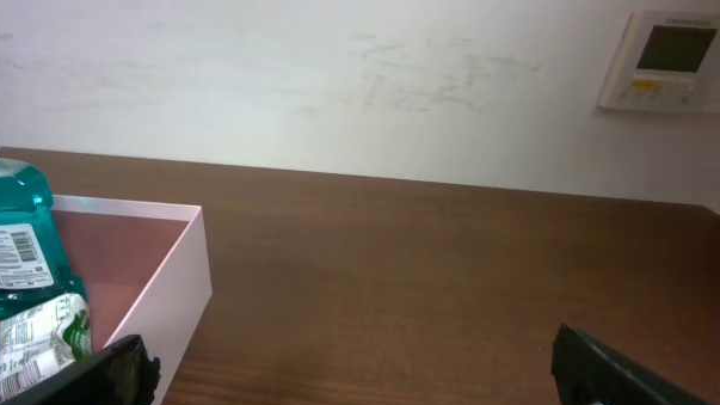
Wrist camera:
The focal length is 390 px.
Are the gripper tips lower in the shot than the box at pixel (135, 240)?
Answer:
yes
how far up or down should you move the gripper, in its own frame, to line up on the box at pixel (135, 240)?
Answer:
3.5 in down
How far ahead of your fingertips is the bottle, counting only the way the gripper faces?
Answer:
approx. 6.5 in
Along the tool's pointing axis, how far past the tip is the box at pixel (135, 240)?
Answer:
approx. 8.7 in
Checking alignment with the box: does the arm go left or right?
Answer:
left
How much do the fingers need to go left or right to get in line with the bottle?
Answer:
9.1 in left
